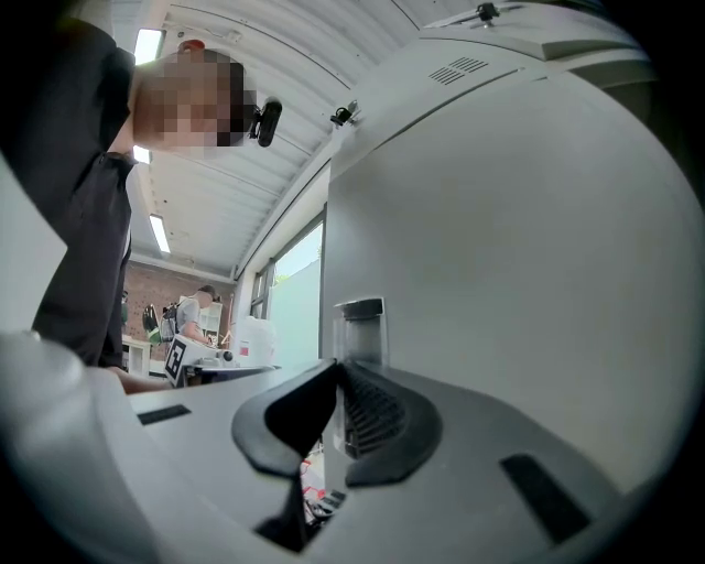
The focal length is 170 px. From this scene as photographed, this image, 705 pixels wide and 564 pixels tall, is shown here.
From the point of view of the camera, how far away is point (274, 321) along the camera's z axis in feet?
7.539

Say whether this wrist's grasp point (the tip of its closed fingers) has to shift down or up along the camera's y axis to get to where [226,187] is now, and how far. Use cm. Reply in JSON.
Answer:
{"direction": "up", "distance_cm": 122.8}

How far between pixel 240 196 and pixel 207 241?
5.244ft

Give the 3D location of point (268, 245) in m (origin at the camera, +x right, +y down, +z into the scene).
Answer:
(-1.285, -0.576, 2.468)

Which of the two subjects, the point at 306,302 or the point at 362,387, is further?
the point at 306,302

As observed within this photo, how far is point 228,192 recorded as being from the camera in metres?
1.726

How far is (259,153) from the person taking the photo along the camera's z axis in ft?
4.421

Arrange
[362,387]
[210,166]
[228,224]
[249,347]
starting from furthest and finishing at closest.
[228,224], [210,166], [249,347], [362,387]

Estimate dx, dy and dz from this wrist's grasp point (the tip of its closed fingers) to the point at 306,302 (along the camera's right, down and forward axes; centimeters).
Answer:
(-44.1, 17.1, 162.0)

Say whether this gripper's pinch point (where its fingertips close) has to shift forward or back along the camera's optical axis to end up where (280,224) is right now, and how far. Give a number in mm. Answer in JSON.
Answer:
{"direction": "forward", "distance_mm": 1907}

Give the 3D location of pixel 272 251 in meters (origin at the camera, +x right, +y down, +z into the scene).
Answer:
(-1.300, -0.504, 2.669)

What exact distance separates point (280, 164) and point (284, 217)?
61.9 centimetres

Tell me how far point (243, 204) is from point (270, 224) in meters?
0.476

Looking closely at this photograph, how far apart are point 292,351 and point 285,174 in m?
2.025

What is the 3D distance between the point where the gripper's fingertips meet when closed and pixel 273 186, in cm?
225.6

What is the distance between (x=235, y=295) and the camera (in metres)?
3.520

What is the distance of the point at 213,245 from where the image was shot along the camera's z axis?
2.767 m

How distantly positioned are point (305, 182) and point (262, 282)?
7.882 feet

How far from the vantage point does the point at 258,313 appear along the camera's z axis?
2.968 m

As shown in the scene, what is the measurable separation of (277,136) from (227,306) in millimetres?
3765

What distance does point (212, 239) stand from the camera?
259.8 centimetres

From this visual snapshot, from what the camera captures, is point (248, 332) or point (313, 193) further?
point (313, 193)

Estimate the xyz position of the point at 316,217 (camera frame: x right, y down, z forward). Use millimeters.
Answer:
(-392, -773, 1926)

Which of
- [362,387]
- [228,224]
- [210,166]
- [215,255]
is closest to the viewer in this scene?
[362,387]

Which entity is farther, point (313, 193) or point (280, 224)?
point (280, 224)

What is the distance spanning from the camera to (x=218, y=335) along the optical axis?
3.168 meters

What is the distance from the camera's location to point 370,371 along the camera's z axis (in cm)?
7.8
